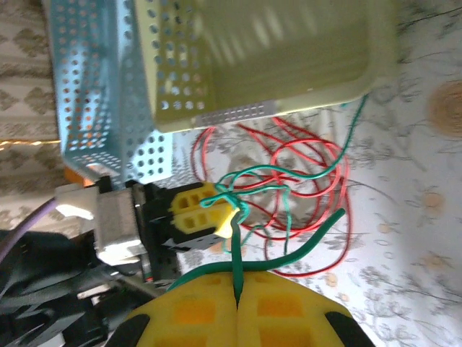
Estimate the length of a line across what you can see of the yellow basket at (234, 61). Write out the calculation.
Actual size ≈ 21.6 cm
Edges: (144, 66), (396, 66)
Size in pixels = 396 - 144 = 252 px
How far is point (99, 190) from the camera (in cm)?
20.0
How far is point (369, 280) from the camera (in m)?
0.244
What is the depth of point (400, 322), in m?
0.233
